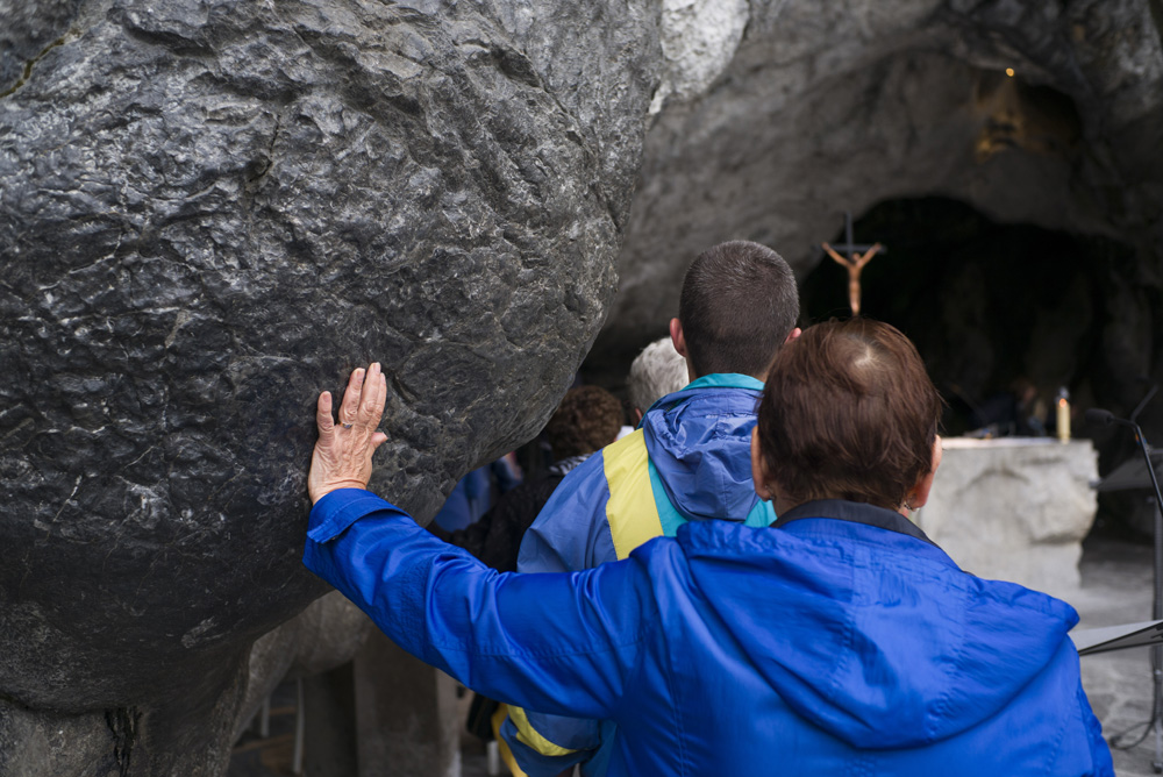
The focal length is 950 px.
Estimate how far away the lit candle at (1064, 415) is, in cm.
557.4
